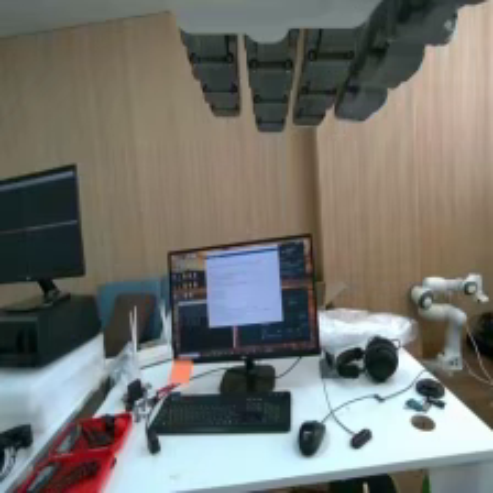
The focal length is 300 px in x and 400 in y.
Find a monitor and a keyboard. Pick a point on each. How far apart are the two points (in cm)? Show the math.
Monitor: at (245, 302), depth ≈ 110.0 cm
Keyboard: at (240, 412), depth ≈ 94.5 cm
Offset across the image ≈ 23.9 cm
Depth offset = 110.0 − 94.5 = 15.5 cm
Total distance = √(offset across the image² + depth offset²) = √(23.9² + 15.5²) = 28.5 cm
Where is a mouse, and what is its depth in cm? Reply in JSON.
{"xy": [311, 434], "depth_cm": 79.3}
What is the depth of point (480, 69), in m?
2.577
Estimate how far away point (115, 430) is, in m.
0.929
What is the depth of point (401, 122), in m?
2.560
